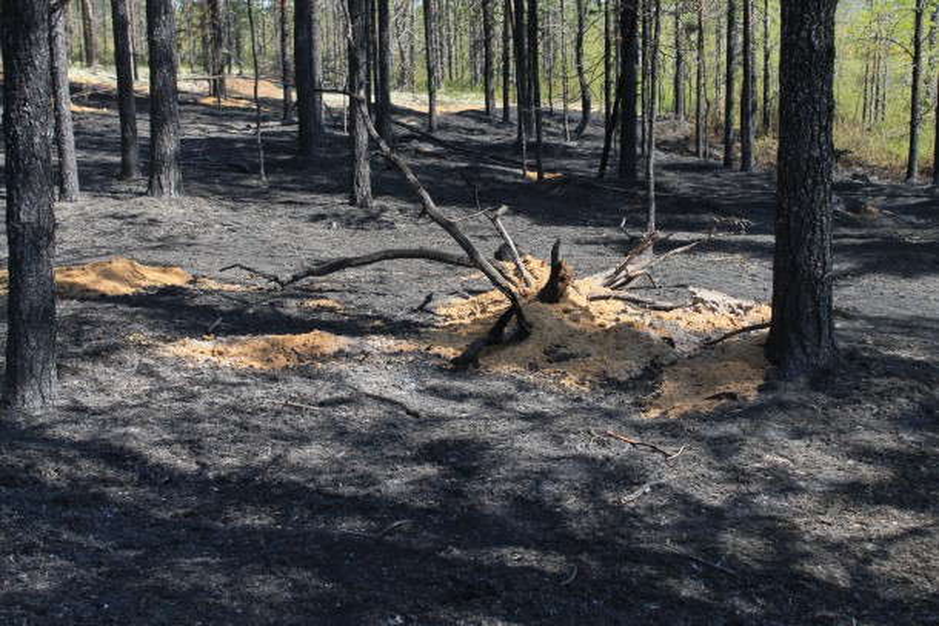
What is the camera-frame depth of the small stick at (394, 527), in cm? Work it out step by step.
Edges: (373, 536), (408, 519)
Physical span across the view ≈ 20.2 cm
Span in pixels = √((408 - 373)² + (536 - 519)²) = 39 px
Focal length ≈ 950 px
Distance from the camera = focal length · physical span / span in pixels = 950 · 20.2 / 39 = 492.1 cm
